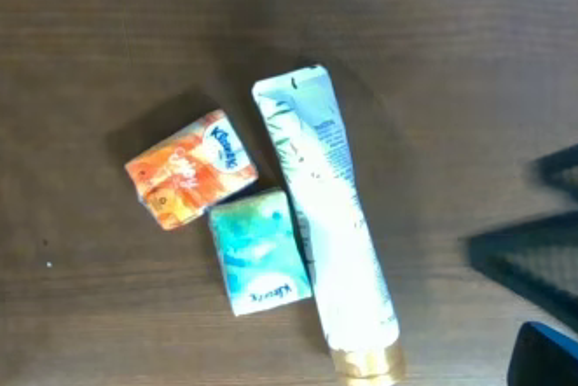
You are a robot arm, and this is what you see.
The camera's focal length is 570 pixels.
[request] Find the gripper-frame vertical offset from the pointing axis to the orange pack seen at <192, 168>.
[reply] It's 9.8 centimetres down.
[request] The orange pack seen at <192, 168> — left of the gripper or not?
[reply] yes
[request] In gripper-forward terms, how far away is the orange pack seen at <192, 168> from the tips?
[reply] Around 26.1 centimetres to go.
